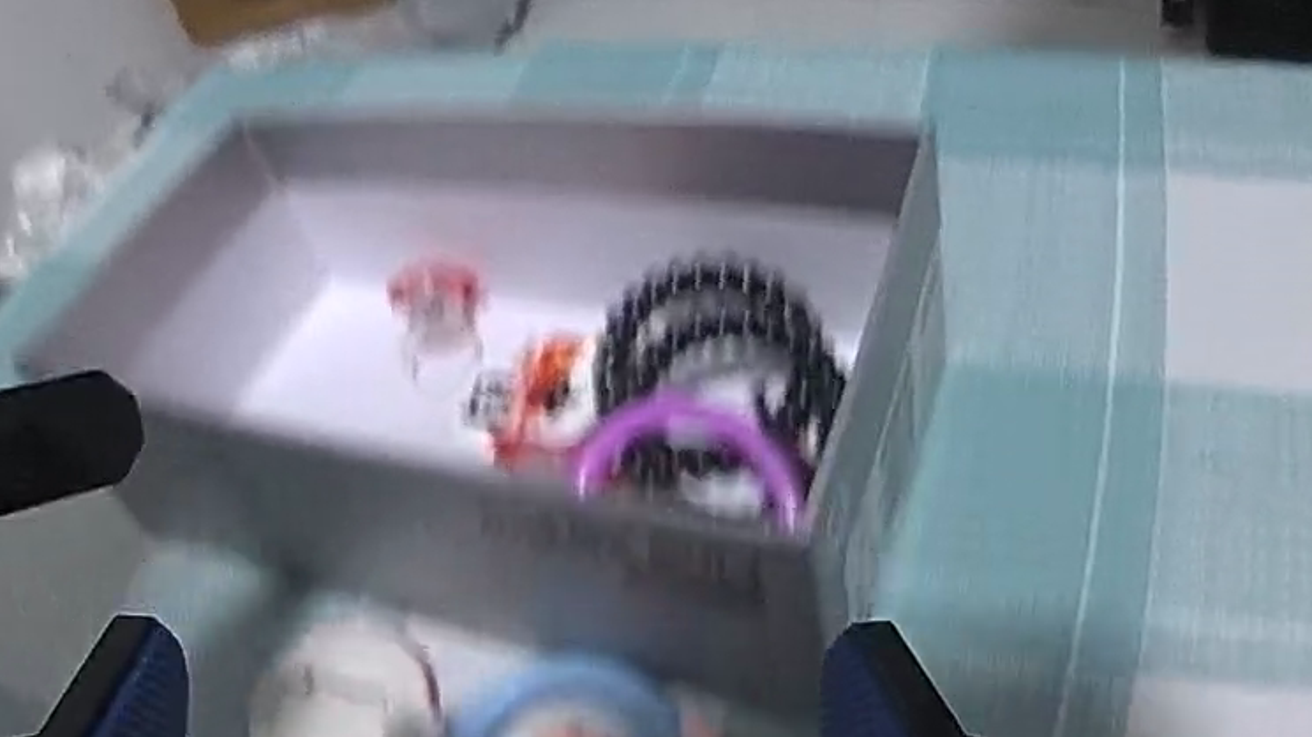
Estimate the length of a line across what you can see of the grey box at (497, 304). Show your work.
True size ≈ 11.1 cm
Edge pixels: (418, 610), (548, 114)
Size in pixels = sqrt((548 - 418)^2 + (610 - 114)^2) = 513 px
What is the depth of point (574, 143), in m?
0.24
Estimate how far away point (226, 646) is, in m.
0.23
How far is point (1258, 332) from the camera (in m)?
0.20
